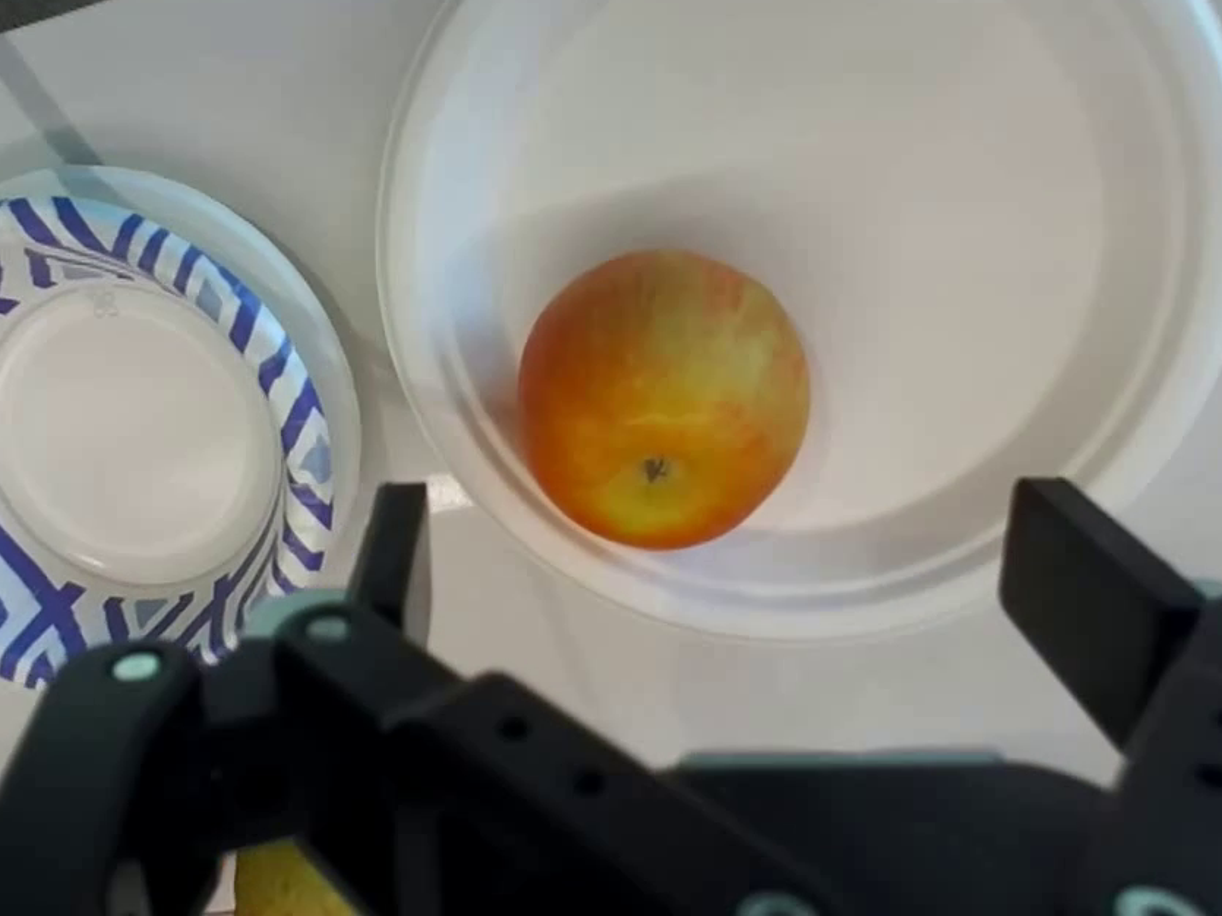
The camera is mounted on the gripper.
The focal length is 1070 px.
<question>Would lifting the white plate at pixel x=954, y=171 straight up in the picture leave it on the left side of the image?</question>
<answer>no</answer>
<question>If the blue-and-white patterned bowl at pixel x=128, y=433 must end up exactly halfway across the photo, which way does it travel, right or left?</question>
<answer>right</answer>
